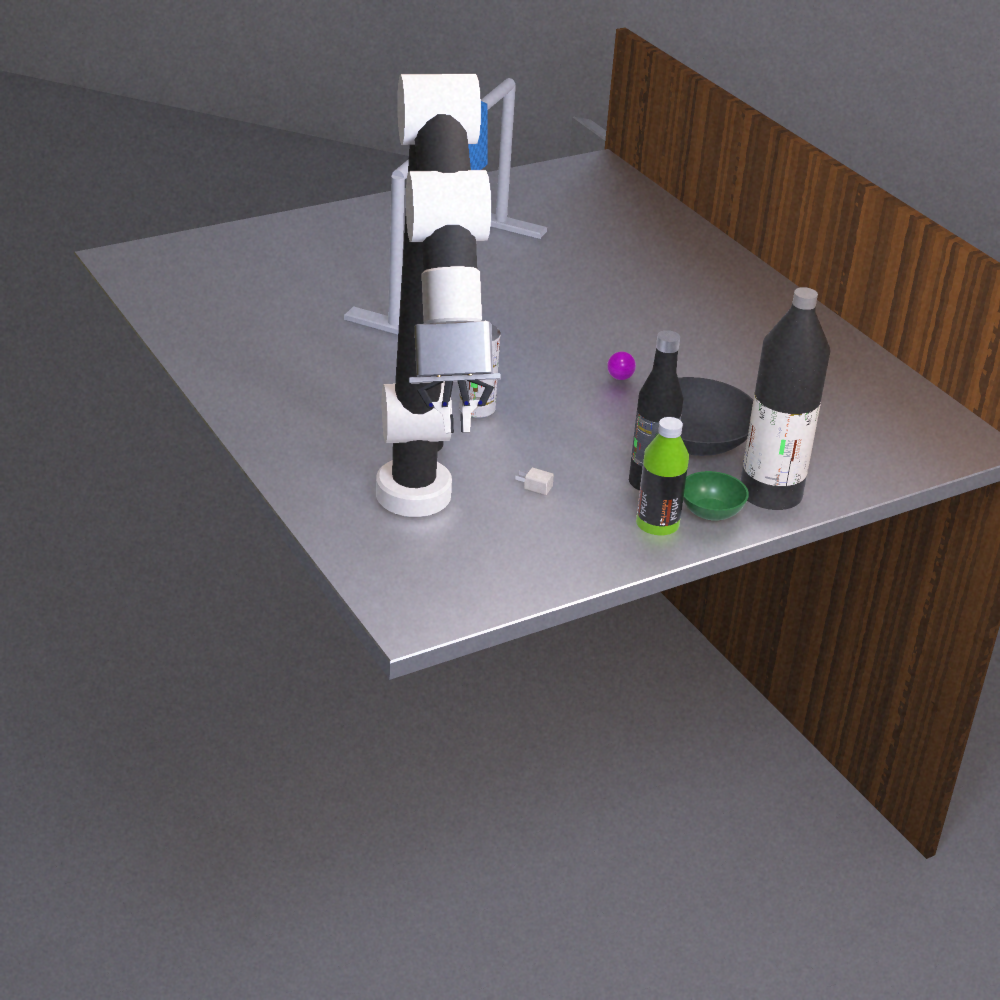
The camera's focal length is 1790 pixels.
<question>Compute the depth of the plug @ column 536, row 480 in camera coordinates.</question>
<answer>2.42 m</answer>
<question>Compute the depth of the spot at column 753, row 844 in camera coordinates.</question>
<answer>3.06 m</answer>
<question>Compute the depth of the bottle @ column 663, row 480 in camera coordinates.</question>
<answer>2.32 m</answer>
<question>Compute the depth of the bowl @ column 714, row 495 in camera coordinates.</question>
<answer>2.44 m</answer>
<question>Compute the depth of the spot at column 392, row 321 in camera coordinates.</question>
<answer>2.76 m</answer>
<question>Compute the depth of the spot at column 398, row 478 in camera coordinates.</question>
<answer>2.37 m</answer>
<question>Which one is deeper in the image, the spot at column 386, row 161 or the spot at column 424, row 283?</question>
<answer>The spot at column 386, row 161</answer>
